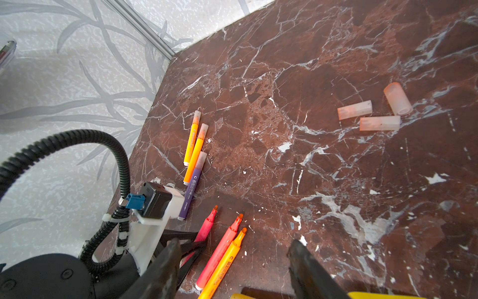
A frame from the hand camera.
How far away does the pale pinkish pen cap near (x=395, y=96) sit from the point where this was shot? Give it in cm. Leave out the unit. 19.4
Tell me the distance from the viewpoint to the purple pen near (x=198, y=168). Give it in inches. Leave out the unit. 13.7
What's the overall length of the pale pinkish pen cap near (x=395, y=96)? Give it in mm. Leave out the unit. 37
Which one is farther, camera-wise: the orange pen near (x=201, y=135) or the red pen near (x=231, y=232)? orange pen
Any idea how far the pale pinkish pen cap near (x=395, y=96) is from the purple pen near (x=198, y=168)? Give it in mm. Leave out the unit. 316
